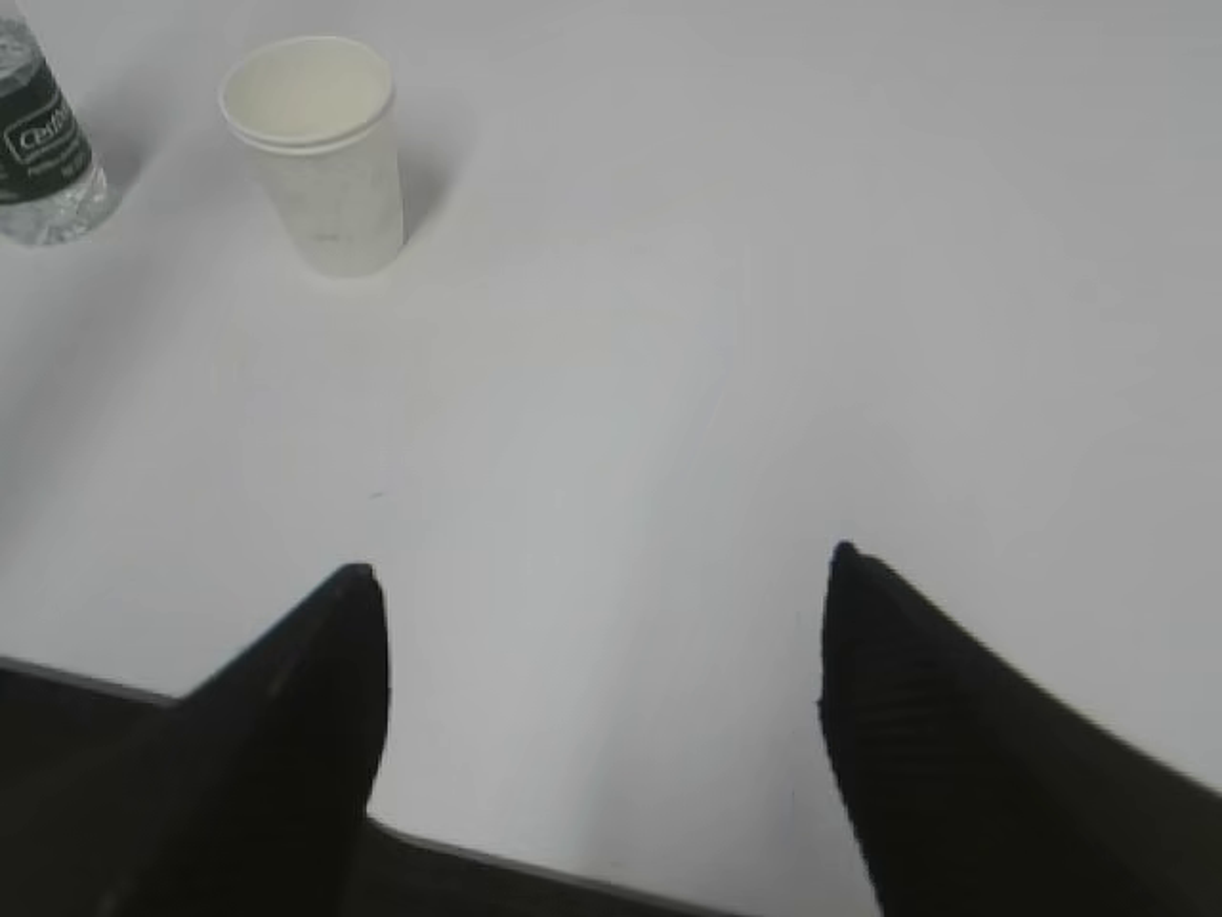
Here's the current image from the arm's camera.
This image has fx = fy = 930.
### What width must the gripper clear to close on the cup located at (317, 153)?
~2.4 inches

### Give the true size of the cup located at (317, 153) along its longest axis.
~4.1 inches

### Depth estimate for the cup located at (317, 153), please.
~15.4 inches

